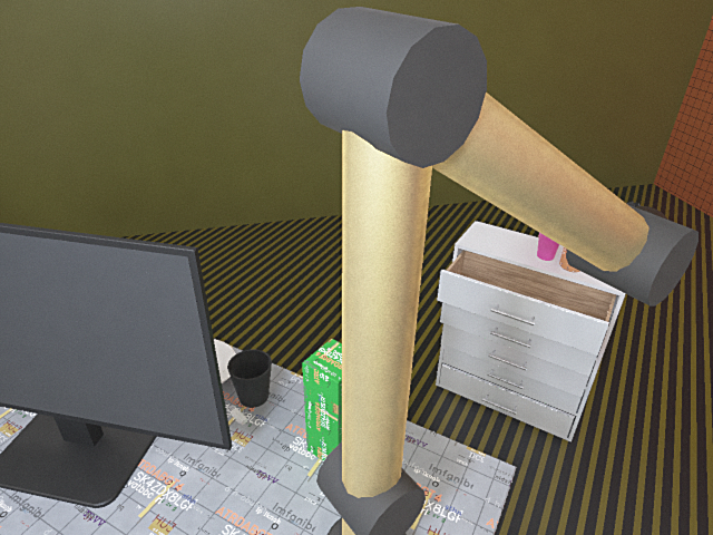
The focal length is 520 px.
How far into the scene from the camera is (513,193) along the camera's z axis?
1.362ft

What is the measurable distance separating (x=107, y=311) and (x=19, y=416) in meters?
0.42

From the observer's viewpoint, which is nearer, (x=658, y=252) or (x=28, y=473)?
(x=658, y=252)

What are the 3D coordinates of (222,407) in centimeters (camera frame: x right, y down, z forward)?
(-18.1, 18.8, 70.1)

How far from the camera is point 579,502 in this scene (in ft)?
5.51

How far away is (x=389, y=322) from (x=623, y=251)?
25.2cm

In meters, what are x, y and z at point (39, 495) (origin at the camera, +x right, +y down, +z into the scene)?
(-0.468, 0.336, 0.768)

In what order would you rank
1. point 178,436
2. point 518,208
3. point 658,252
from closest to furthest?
point 518,208, point 658,252, point 178,436

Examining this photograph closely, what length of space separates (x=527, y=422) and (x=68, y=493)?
62.54 inches

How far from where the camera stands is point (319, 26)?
13.96 inches

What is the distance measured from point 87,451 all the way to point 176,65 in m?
2.29

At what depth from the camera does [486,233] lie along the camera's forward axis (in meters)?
1.81

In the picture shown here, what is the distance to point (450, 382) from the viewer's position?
6.682 feet

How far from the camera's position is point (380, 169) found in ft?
1.17

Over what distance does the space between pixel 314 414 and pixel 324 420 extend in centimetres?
1.9

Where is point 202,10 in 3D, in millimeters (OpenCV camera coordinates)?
(-752, -1252, 2537)

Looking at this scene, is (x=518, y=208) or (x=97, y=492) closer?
(x=518, y=208)

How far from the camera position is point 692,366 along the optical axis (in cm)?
221.6

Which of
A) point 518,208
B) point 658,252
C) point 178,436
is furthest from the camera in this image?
point 178,436

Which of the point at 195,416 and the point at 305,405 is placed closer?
the point at 195,416

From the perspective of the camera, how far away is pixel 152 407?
28.80 inches

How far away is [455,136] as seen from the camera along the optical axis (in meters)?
0.35

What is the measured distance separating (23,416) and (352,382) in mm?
721
